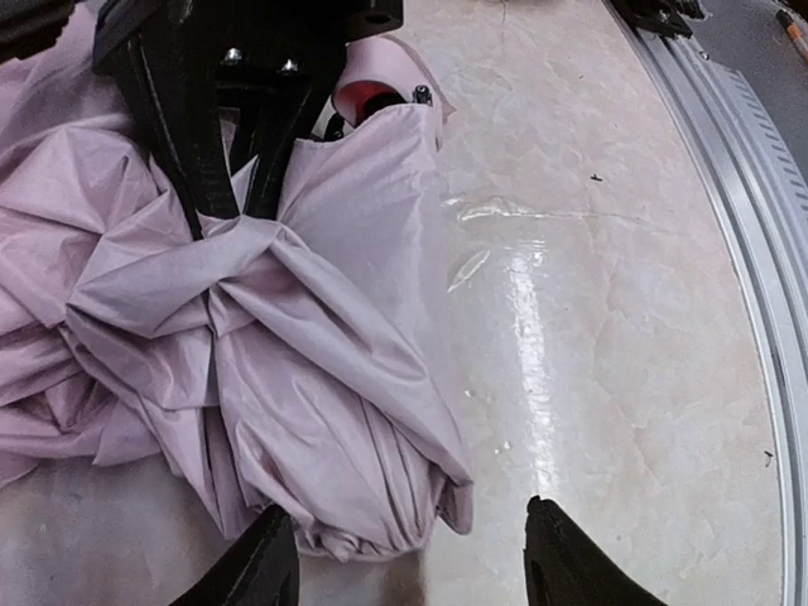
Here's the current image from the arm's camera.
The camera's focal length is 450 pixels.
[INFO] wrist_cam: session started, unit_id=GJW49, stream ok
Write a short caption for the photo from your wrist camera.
Crumpled pink fabric on a glossy surface
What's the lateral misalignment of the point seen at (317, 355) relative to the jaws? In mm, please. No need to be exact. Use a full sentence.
To line the gripper up with the point seen at (317, 355), it needs to move 21 mm left.
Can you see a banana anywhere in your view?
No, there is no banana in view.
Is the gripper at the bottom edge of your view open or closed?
Open
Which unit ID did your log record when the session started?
The log recorded the unit ID GJW49.
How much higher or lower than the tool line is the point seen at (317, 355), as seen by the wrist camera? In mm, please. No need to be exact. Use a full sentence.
Seen from the wrist camera, the point seen at (317, 355) sits off the gripper axis vertically, at 34 mm up.
